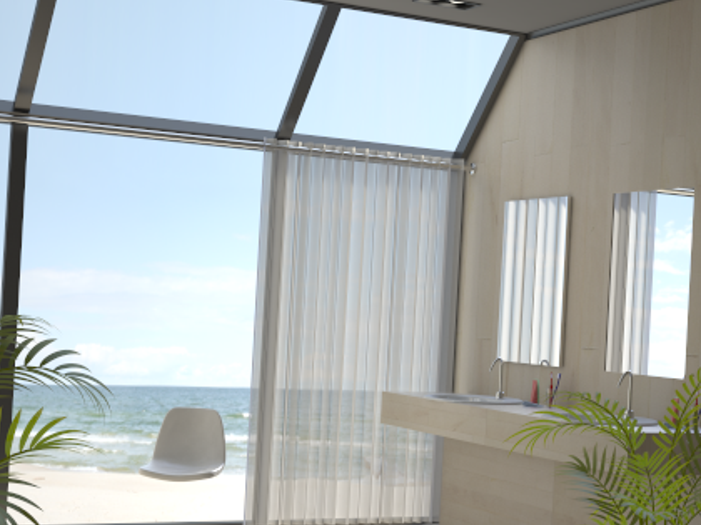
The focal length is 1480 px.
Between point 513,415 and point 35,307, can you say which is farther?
point 35,307

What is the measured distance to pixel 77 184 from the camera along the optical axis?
17.9 m

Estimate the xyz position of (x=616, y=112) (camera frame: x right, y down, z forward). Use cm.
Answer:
(129, -73, 711)

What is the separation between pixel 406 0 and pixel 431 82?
37.0ft

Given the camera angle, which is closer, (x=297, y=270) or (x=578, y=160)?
(x=578, y=160)

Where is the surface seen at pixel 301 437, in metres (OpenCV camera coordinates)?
(-0.26, 0.95, 8.04)

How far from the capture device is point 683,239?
6.55 meters

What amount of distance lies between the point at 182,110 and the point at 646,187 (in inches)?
470

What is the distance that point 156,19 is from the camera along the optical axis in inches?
714

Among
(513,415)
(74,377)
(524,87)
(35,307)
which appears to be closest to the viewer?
(74,377)

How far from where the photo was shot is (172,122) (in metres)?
7.90

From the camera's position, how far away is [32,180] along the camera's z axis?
1777cm

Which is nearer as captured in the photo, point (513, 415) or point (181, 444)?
point (513, 415)

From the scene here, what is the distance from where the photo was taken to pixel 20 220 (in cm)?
757

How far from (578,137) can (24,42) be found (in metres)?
11.6

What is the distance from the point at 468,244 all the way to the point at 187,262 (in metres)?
10.1

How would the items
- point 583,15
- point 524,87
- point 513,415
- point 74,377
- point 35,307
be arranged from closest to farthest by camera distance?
1. point 74,377
2. point 513,415
3. point 583,15
4. point 524,87
5. point 35,307

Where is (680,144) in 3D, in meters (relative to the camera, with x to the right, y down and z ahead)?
(1.49, -0.54, 6.61)

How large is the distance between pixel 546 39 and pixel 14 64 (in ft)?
36.6

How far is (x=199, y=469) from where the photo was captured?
7.45 meters

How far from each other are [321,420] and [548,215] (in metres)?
1.70

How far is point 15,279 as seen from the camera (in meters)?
7.56

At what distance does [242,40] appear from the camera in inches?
721
